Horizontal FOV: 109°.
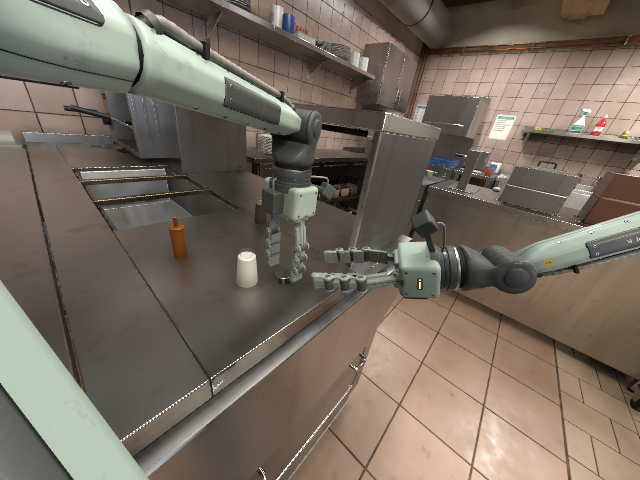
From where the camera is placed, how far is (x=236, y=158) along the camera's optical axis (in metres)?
1.220

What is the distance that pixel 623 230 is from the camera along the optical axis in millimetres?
253

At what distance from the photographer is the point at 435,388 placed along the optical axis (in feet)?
4.120

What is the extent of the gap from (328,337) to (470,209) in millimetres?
1684

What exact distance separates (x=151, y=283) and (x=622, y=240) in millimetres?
656

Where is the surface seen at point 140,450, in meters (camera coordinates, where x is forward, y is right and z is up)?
(0.238, -0.188, -0.220)

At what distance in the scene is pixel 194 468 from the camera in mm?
292

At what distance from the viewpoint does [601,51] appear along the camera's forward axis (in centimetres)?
257.3

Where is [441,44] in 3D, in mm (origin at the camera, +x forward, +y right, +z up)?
(3427, 1826, 2937)

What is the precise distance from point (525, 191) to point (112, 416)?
82.84 inches

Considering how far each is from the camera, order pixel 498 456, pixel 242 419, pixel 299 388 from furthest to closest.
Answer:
pixel 498 456
pixel 299 388
pixel 242 419

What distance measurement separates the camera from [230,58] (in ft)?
5.683

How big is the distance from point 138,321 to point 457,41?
4.863 m

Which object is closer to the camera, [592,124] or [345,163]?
[345,163]

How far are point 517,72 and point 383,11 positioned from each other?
196.6 cm

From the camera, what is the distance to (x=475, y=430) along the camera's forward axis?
109.7 cm

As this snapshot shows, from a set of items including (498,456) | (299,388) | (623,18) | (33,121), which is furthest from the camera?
(623,18)

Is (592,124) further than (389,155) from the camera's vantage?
Yes

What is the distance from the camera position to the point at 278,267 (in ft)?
1.642

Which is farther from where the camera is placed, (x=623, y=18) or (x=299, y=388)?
(x=623, y=18)

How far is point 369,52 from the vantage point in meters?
2.692

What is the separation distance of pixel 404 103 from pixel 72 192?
3702mm

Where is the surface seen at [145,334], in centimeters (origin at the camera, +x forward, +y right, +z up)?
(31.7, -24.2, -13.1)
